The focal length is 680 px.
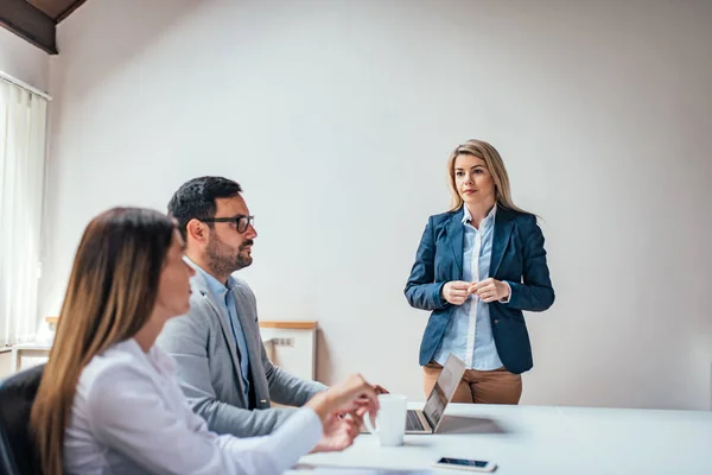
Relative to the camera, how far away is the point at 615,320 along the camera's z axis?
3564 mm

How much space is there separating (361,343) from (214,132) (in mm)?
1438

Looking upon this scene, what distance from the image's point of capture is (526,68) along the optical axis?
144 inches

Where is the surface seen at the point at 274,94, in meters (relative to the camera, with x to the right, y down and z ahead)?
(-0.46, -0.80, 3.83)

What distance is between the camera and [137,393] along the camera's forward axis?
988 mm

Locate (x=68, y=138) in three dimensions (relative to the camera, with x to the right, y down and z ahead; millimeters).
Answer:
(-1646, -567, 3900)

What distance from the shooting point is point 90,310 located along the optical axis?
1.01m

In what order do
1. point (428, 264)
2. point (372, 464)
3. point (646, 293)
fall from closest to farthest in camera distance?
point (372, 464) → point (428, 264) → point (646, 293)

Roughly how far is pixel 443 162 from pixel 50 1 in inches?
91.7

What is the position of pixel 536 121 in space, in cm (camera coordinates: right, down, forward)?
(97, -62, 364)

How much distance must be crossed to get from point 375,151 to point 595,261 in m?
1.30

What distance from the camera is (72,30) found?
395 centimetres

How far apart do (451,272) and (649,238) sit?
1656 mm

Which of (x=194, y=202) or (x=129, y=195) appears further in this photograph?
(x=129, y=195)

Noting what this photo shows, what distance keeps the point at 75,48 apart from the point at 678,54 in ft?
10.9

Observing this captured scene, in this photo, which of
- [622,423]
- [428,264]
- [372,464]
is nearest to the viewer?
[372,464]

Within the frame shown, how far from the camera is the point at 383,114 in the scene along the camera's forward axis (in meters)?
3.74

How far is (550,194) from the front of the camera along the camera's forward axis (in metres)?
3.62

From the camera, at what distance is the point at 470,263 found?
8.00 feet

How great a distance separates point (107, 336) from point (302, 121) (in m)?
2.90

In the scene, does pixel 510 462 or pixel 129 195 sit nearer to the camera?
pixel 510 462

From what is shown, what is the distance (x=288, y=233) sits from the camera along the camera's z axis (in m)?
3.77
